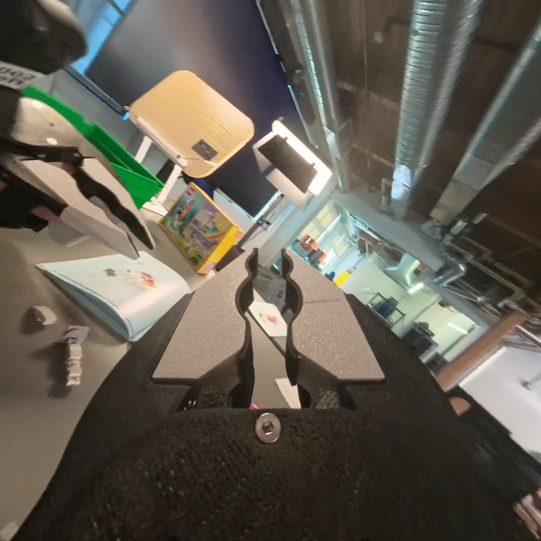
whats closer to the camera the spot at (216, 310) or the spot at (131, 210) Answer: The spot at (216, 310)
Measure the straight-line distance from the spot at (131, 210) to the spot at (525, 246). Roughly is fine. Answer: 4.9 metres
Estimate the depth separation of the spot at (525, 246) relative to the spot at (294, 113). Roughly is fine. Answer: 1.3 metres
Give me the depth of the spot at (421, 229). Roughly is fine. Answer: 4.3 metres
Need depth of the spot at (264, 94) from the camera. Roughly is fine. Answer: 1.7 metres
